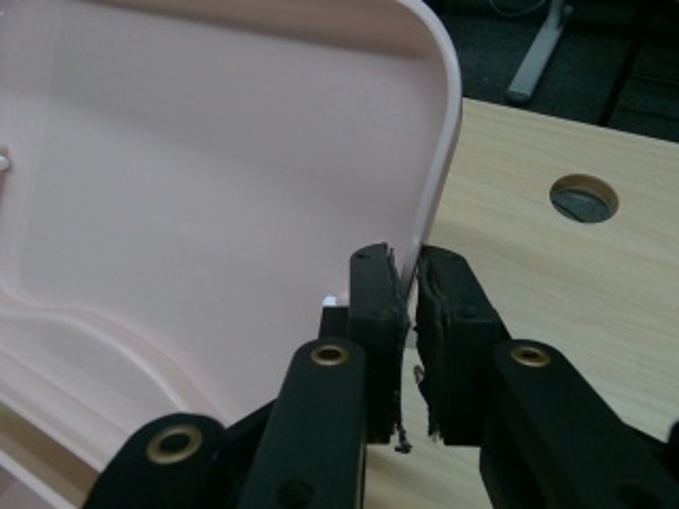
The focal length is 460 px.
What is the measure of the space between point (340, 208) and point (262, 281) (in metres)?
0.040

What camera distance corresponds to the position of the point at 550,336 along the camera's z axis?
286 mm

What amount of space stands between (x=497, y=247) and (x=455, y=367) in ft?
0.896

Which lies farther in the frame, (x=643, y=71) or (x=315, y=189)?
(x=643, y=71)

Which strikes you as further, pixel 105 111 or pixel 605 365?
pixel 605 365

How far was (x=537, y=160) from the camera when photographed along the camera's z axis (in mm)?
371

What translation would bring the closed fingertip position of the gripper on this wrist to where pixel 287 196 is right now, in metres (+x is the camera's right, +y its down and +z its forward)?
(-0.034, -0.029, 0.065)

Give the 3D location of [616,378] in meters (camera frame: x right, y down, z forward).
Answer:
(0.166, 0.074, 0.266)

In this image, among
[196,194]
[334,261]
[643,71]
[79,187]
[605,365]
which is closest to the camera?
[334,261]

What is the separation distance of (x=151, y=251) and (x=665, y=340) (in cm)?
29.6

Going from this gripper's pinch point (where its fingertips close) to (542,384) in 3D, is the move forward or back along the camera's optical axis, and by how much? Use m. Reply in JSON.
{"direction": "back", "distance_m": 0.049}

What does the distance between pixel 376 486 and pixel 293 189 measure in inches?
6.93

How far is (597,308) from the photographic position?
11.50 inches

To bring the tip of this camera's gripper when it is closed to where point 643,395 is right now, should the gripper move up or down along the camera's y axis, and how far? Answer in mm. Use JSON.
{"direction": "down", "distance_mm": 76}

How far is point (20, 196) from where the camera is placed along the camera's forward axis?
0.723 ft

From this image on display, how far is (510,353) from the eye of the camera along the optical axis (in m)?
0.070

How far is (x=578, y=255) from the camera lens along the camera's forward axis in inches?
12.43

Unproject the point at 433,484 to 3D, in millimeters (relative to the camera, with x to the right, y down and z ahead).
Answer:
(52, 126, 250)

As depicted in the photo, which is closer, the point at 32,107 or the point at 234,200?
the point at 234,200

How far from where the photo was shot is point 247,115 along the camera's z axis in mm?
181

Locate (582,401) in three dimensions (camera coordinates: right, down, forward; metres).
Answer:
(0.032, 0.019, 0.059)

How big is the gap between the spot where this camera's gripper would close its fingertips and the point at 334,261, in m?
0.057

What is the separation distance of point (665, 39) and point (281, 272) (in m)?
1.747

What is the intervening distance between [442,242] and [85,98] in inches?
9.30

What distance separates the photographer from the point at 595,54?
1407mm

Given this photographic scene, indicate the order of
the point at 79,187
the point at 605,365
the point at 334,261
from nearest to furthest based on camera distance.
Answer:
the point at 334,261 → the point at 79,187 → the point at 605,365

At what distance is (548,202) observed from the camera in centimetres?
34.5
